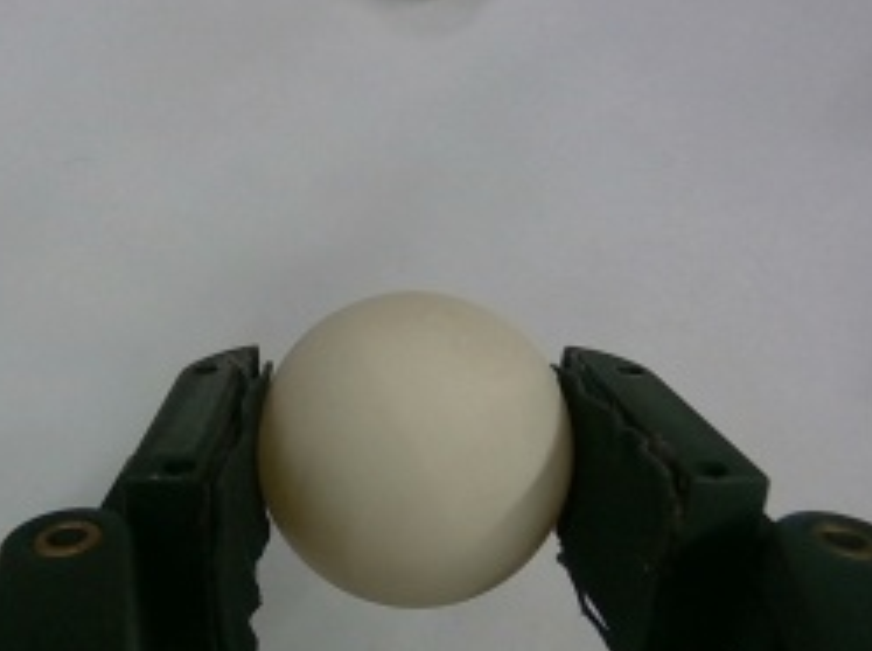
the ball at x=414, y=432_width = 0.033 m.
